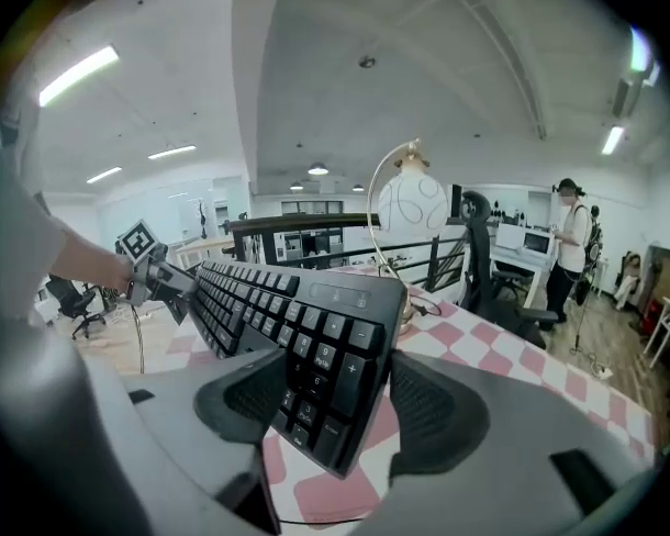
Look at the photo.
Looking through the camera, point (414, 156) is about 258 mm away.
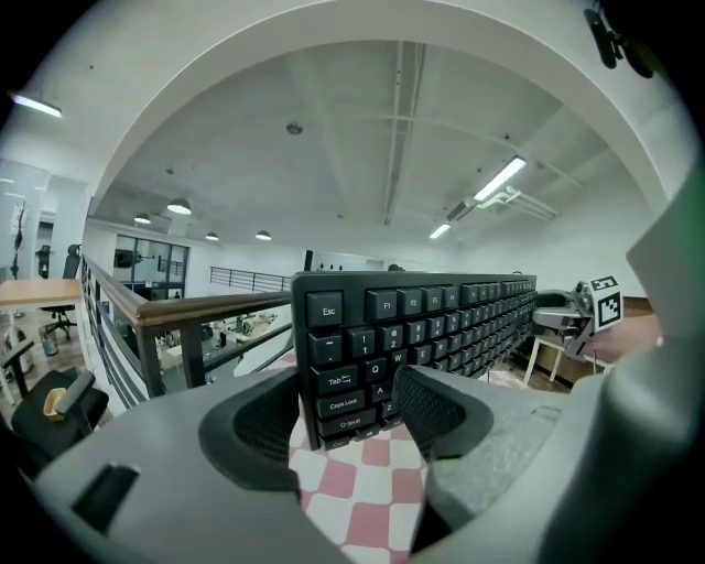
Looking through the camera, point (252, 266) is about 7242 mm away.
